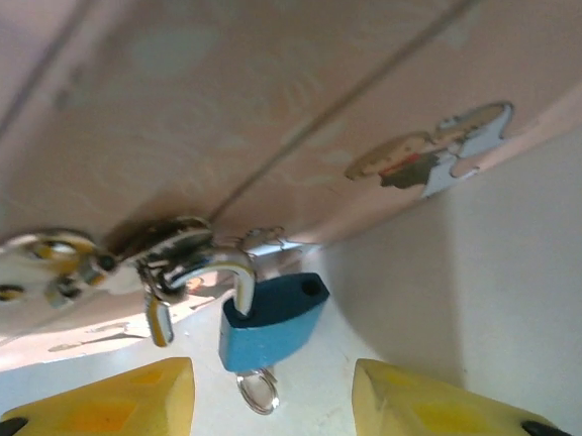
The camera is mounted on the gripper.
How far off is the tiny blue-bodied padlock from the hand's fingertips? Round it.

0.01 m

